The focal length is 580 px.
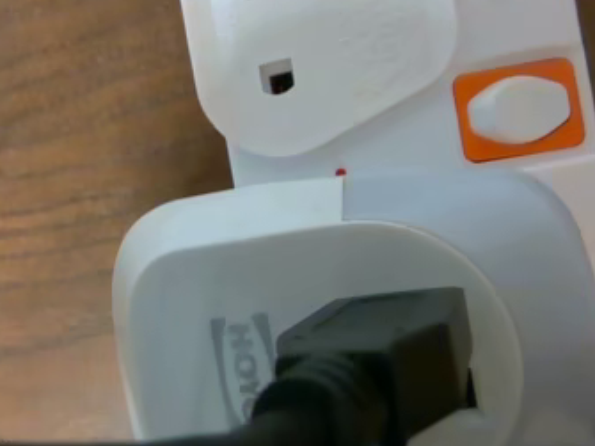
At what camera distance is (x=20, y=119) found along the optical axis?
14.9cm

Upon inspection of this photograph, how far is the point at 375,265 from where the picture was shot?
7.3 centimetres

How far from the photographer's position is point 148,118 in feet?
0.465

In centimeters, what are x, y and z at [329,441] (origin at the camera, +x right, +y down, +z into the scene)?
(0.2, 1.4, 3.8)

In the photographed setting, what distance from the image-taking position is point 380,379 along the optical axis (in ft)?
0.143

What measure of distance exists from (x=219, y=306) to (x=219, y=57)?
1.99 inches

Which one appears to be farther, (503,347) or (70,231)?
(70,231)

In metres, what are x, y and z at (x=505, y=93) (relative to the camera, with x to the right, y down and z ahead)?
(0.035, -0.022, 0.101)

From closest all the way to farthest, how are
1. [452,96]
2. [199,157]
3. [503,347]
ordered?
1. [503,347]
2. [452,96]
3. [199,157]

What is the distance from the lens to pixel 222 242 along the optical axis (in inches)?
3.07

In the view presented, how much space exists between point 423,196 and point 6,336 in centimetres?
13.0

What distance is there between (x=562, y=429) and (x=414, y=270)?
0.026 m

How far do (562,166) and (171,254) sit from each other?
6.8 centimetres

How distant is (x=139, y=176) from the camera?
0.470 feet

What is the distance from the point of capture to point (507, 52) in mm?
101

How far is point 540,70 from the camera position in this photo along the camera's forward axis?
10.2 cm

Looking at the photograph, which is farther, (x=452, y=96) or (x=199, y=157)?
(x=199, y=157)

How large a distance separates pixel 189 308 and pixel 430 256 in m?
0.033

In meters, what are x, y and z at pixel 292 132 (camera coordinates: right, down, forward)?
(-0.001, -0.016, 0.106)

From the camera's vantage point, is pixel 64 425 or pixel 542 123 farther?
pixel 64 425

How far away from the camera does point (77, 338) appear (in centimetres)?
15.0

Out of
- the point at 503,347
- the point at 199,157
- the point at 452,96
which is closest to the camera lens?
the point at 503,347

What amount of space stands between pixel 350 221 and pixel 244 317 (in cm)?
1.9
